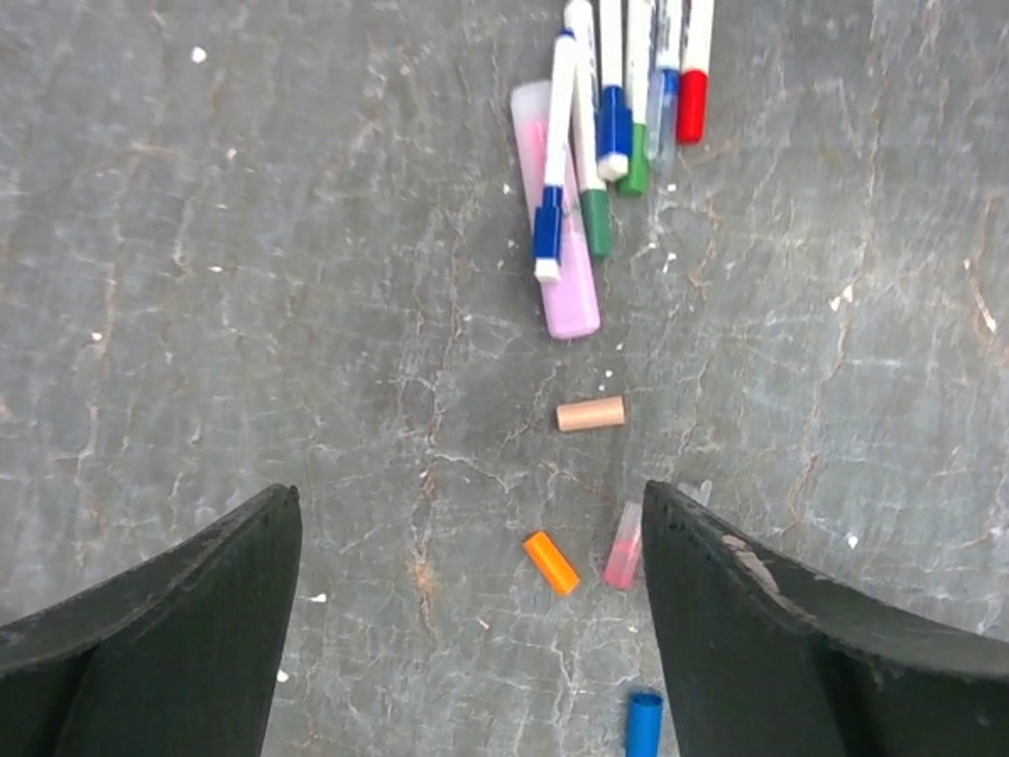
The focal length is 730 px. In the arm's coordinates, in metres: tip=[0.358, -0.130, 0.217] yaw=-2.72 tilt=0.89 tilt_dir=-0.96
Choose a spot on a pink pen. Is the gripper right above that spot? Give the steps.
Pink pen: at (568, 296)
Going straight down, the gripper lands at: (571, 440)
Offset right in the image ≈ 0.001 m
Offset up in the image ≈ 0.065 m
Image right, in the arm's axes = (cos(yaw), sin(yaw)) = (cos(-2.72), sin(-2.72)) = (-0.912, -0.409)
Image up, in the arm's axes = (-sin(yaw), cos(yaw)) = (0.409, -0.912)
Move = offset right × image right + offset up × image up = 0.001 × (-0.912, -0.409) + 0.065 × (0.409, -0.912) = (0.026, -0.060) m
Goal = tip + move = (0.358, -0.130) + (0.026, -0.060) = (0.384, -0.190) m
Length of the move = √(0.026² + (-0.060)²) = 0.065 m
Lined up (within 0.02 m)? 0.065 ≥ 0.02, so no
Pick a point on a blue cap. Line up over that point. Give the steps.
Blue cap: at (643, 713)
Going straight down, the gripper lands at: (571, 440)
Offset right in the image ≈ 0.033 m
Offset up in the image ≈ -0.125 m
Image right, in the arm's axes = (cos(yaw), sin(yaw)) = (cos(-2.72), sin(-2.72)) = (-0.912, -0.409)
Image up, in the arm's axes = (-sin(yaw), cos(yaw)) = (0.409, -0.912)
Move = offset right × image right + offset up × image up = 0.033 × (-0.912, -0.409) + (-0.125) × (0.409, -0.912) = (-0.081, 0.101) m
Goal = tip + move = (0.358, -0.130) + (-0.081, 0.101) = (0.277, -0.029) m
Length of the move = √((-0.081)² + 0.101²) = 0.129 m
Lined up already (within 0.02 m)? 0.129 ≥ 0.02, so no
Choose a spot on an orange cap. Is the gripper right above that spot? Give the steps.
Orange cap: at (558, 573)
Going straight down, the gripper lands at: (571, 440)
Offset right in the image ≈ -0.006 m
Offset up in the image ≈ -0.062 m
Image right, in the arm's axes = (cos(yaw), sin(yaw)) = (cos(-2.72), sin(-2.72)) = (-0.912, -0.409)
Image up, in the arm's axes = (-sin(yaw), cos(yaw)) = (0.409, -0.912)
Move = offset right × image right + offset up × image up = -0.006 × (-0.912, -0.409) + (-0.062) × (0.409, -0.912) = (-0.020, 0.059) m
Goal = tip + move = (0.358, -0.130) + (-0.020, 0.059) = (0.338, -0.071) m
Length of the move = √((-0.020)² + 0.059²) = 0.062 m
Lined up (within 0.02 m)? 0.062 ≥ 0.02, so no
